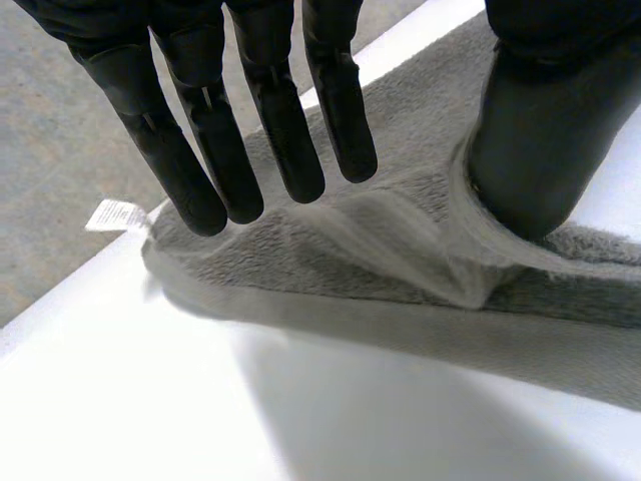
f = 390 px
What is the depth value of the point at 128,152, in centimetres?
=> It's 57.0 centimetres away.
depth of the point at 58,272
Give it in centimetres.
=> Roughly 56.6 centimetres from the viewpoint.
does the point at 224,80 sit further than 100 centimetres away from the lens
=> No
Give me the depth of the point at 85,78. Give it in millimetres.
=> Around 523 millimetres.
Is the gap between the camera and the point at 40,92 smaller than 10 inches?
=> No
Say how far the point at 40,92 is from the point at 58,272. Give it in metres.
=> They're about 0.245 metres apart.
